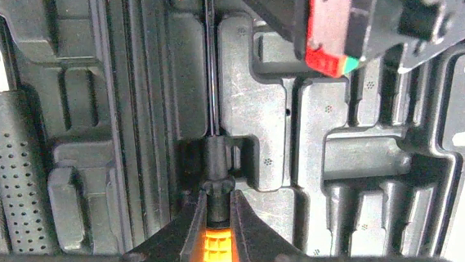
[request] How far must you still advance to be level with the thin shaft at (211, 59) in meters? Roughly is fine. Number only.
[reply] 0.03
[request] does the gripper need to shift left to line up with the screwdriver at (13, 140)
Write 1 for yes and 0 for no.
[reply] 1
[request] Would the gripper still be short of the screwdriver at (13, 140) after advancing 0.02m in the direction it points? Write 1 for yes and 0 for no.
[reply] 0
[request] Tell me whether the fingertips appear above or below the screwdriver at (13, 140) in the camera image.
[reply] below
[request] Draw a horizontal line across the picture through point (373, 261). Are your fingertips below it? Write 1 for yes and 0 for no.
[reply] 0
